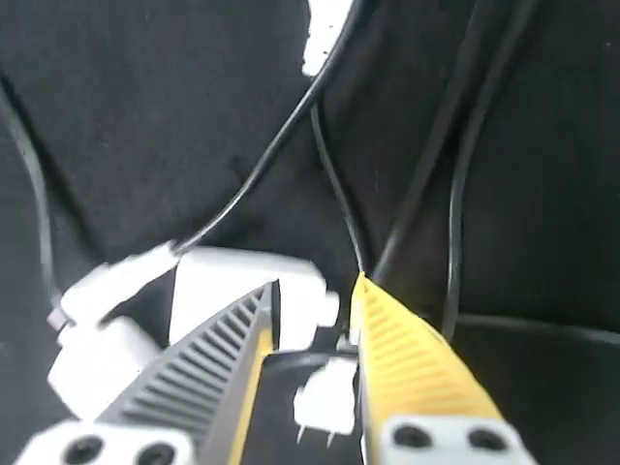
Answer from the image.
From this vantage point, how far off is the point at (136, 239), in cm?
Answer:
around 16 centimetres
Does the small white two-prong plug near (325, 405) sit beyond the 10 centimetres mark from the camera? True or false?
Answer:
true
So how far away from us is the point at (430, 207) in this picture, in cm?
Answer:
around 16 centimetres
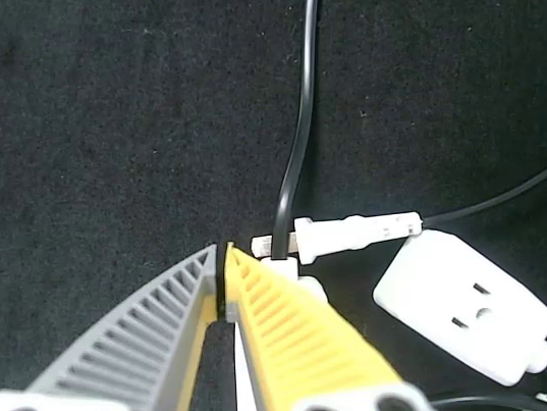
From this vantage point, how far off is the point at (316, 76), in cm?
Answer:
around 16 centimetres
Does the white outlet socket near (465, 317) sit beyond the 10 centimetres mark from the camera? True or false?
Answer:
true
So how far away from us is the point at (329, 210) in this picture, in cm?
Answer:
around 16 centimetres
